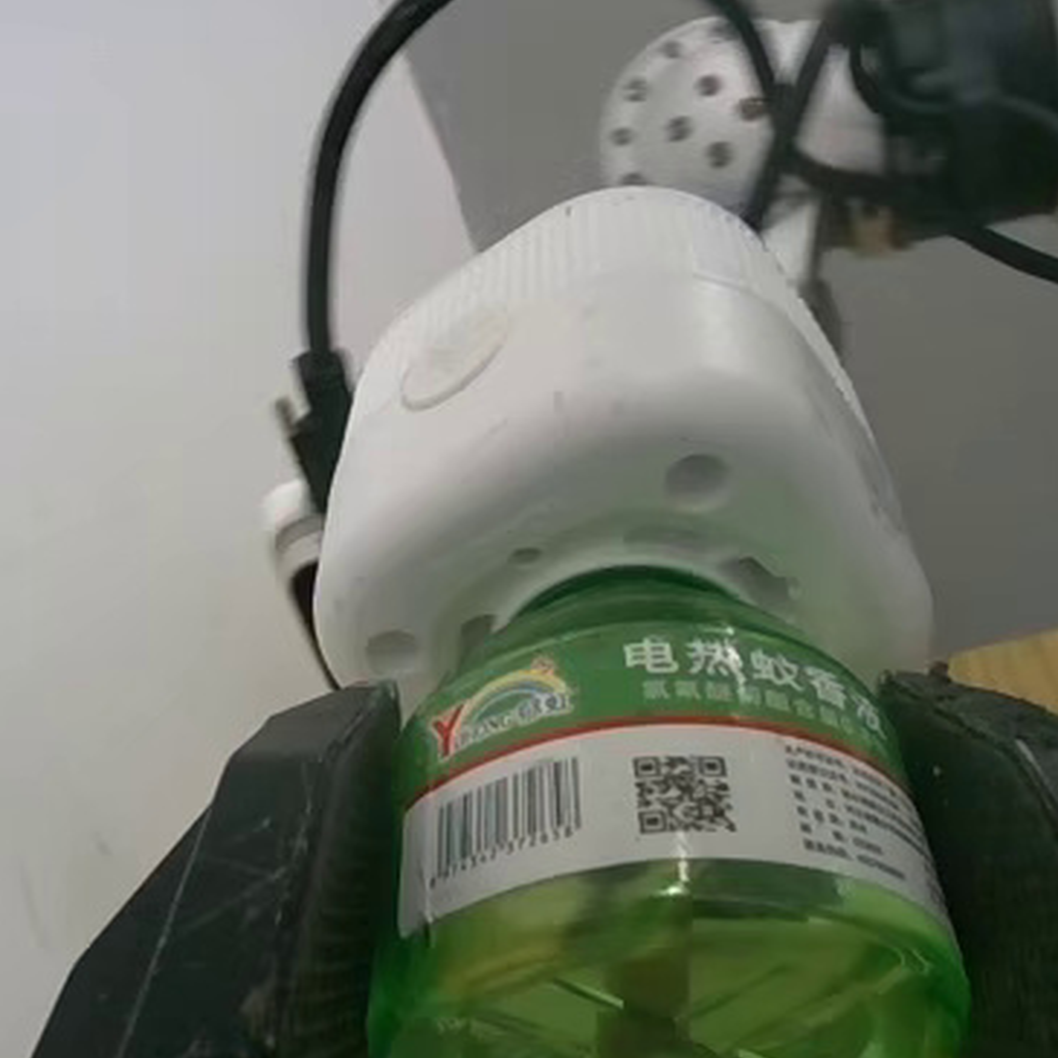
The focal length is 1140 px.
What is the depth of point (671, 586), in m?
0.090
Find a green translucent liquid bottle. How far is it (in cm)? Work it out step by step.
Location: (673, 949)
Opposite edges: (404, 868), (929, 868)
Apparent size = 929 - 404 = 525 px
Actual size ≈ 3.5 cm
Distance from the camera = focal length × actual size / apparent size = 1140 × 3.5 / 525 = 7.6 cm
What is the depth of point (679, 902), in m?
0.067
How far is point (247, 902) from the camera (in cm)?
6.5
